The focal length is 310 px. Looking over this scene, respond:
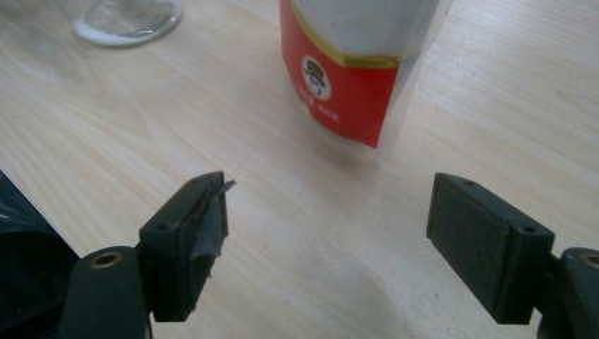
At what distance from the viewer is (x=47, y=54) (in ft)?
0.706

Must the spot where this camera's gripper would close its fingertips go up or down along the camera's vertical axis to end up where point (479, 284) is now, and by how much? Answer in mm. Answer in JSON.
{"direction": "down", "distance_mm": 22}

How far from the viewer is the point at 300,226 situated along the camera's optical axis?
0.147m

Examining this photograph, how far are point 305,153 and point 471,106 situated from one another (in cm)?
11.1

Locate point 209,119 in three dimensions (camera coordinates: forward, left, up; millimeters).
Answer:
(183, 53, 30)

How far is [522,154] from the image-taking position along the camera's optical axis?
0.173 metres

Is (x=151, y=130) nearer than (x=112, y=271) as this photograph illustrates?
No

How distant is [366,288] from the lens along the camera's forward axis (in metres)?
0.132

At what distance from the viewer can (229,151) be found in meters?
0.171

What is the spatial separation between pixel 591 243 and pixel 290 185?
0.482ft

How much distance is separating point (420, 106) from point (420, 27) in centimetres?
9.2

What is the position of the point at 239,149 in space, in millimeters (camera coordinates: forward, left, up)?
(172, 33, 11)

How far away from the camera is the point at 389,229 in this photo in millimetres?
147

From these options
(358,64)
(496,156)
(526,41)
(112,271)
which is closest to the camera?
(112,271)

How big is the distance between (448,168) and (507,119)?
0.192 feet

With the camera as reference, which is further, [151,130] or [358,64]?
[151,130]

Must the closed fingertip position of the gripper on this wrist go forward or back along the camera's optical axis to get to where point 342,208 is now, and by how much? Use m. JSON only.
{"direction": "forward", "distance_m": 0.041}

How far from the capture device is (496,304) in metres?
0.070

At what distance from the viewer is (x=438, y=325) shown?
12.4 centimetres

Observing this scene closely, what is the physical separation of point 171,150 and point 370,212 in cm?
11.3

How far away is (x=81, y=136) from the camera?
176mm

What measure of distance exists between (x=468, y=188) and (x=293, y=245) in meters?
0.082

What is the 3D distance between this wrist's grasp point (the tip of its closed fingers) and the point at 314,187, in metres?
0.047

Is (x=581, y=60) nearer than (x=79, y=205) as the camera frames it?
No

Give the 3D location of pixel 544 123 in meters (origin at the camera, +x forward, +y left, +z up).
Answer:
(0.185, -0.149, 0.028)

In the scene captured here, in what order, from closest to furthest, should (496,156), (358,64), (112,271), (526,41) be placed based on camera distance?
(112,271) → (358,64) → (496,156) → (526,41)

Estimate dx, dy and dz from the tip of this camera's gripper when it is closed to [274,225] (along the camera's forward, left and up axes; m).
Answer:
(0.035, 0.020, -0.020)
